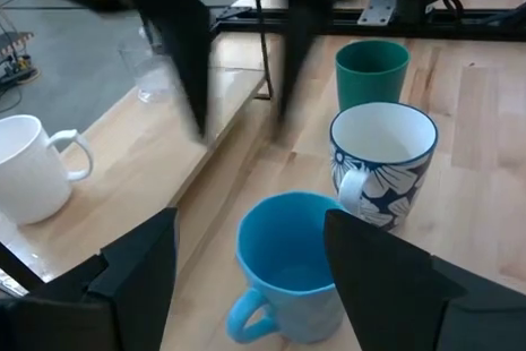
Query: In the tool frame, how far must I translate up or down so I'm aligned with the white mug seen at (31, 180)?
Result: 8.5 centimeters down
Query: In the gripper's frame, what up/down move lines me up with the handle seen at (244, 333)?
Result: 14.6 centimeters down
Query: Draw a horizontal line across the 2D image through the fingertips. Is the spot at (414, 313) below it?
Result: Yes
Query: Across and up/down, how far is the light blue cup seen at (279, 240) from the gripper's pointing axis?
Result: 4.1 centimeters to the right and 11.7 centimeters down
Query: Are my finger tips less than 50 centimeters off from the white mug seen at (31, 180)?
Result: Yes
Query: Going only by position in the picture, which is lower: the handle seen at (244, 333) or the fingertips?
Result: The handle seen at (244, 333)
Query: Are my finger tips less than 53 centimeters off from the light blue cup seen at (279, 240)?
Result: Yes
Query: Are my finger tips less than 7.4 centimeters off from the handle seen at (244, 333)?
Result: No
